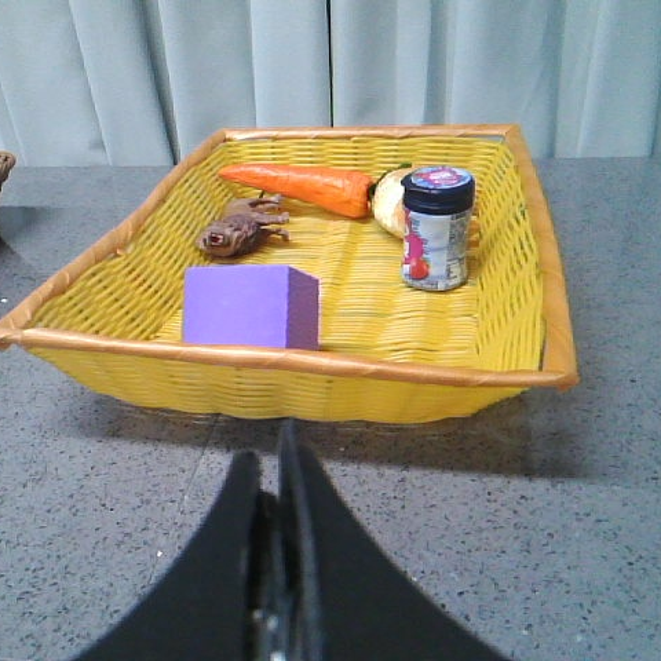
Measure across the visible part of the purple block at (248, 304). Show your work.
Physical size ≈ 7.8 cm
Edges: (184, 302), (319, 308)
Size in the image = √((319 - 184)² + (308 - 302)²) = 135 px
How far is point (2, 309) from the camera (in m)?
0.54
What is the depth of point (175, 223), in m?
0.55
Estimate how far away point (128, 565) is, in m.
0.31
